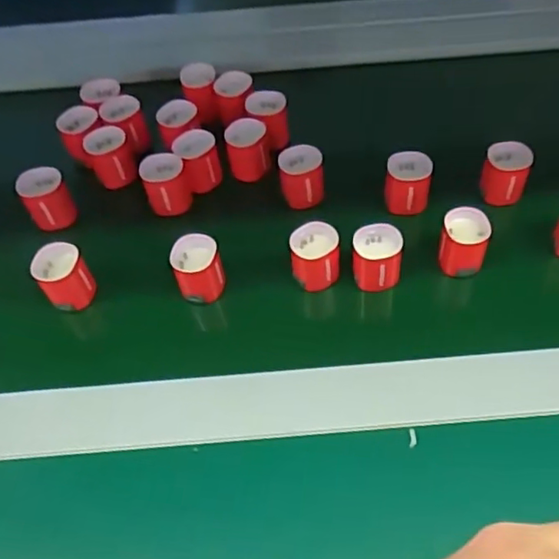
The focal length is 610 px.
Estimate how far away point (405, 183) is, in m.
0.416
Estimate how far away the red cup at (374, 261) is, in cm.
39.6
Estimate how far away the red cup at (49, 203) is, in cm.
43.8
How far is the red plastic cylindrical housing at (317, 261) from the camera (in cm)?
39.8
